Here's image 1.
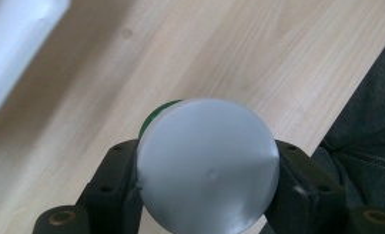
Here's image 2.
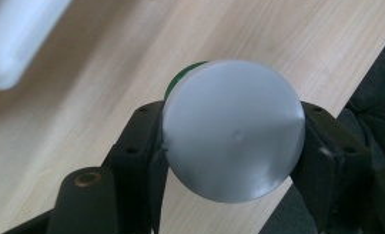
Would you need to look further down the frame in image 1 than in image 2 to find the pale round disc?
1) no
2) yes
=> 2
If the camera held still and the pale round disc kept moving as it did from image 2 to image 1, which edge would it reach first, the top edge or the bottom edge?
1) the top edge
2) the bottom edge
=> 2
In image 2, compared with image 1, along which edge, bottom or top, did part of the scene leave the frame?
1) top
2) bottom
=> 1
